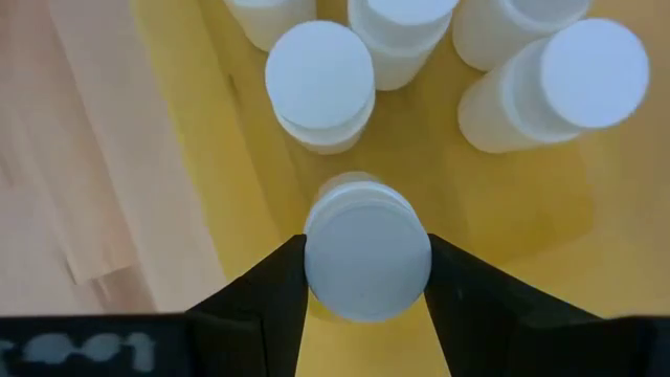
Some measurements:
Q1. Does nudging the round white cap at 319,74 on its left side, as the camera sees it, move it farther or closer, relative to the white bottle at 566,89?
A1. closer

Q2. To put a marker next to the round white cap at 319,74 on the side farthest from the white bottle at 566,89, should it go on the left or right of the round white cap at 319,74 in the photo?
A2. left

